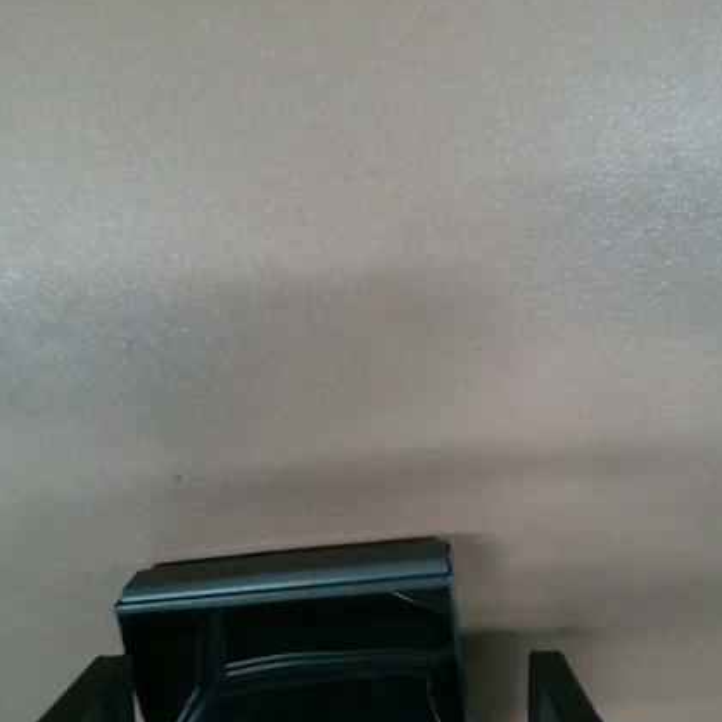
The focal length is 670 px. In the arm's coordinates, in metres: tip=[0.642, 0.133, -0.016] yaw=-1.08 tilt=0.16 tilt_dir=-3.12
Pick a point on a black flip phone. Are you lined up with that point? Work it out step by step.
Black flip phone: pixel (304, 700)
Spot straight below the gripper: (334, 666)
Error right in the picture ≈ -0.003 m
Error up in the picture ≈ 0.009 m (measured parallel to the ground, though from here the point appears below the landing spot)
Picture right, in the arm's axes = (cos(yaw), sin(yaw)) = (cos(-1.08), sin(-1.08)) = (0.471, -0.882)
Picture up, in the arm's axes = (-sin(yaw), cos(yaw)) = (0.882, 0.471)
Move = error right × picture right + error up × picture up = -0.003 × (0.471, -0.882) + 0.009 × (0.882, 0.471) = (0.007, 0.007) m
New position = tip + move = (0.642, 0.133) + (0.007, 0.007) = (0.649, 0.140) m
Length of the move = √(0.007² + 0.007²) = 0.010 m
Lined up (within 0.02 m)? 0.010 < 0.02, so yes
